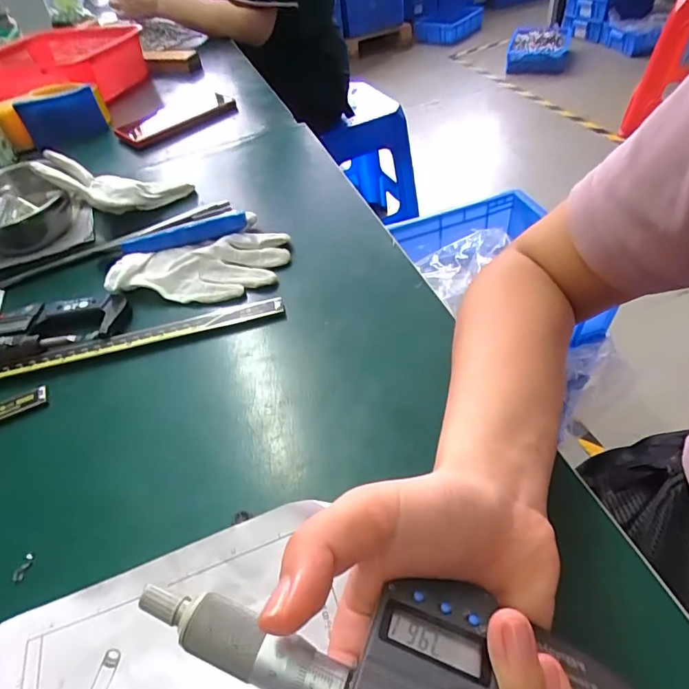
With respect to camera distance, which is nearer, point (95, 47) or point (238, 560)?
point (238, 560)

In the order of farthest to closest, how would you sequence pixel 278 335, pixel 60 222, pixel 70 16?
pixel 70 16 → pixel 60 222 → pixel 278 335

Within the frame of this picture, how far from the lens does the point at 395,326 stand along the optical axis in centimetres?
35.3

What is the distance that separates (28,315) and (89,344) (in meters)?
0.06

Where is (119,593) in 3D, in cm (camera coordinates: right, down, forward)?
(-11.6, 12.8, 23.9)

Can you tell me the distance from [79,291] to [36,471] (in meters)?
0.19

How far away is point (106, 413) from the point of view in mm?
324

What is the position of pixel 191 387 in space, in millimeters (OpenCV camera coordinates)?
(-110, 31, 334)

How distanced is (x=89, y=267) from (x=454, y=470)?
0.40 m

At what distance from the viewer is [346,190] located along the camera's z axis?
0.48 metres

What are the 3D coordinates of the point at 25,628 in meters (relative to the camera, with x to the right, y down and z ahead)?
(-0.162, 0.145, 0.236)

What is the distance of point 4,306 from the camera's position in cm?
42.3

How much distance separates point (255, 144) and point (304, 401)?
15.27 inches

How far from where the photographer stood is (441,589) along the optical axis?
0.545ft

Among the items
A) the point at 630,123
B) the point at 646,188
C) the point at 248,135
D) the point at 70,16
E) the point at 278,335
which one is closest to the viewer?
the point at 646,188

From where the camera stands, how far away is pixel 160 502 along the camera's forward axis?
28.1 cm

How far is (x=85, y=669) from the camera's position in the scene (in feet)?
0.73

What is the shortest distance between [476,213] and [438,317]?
0.57 meters

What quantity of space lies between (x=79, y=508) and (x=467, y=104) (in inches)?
101.06

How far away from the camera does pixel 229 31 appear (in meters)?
0.84

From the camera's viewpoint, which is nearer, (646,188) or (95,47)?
(646,188)

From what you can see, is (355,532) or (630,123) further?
(630,123)

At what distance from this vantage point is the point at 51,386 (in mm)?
342
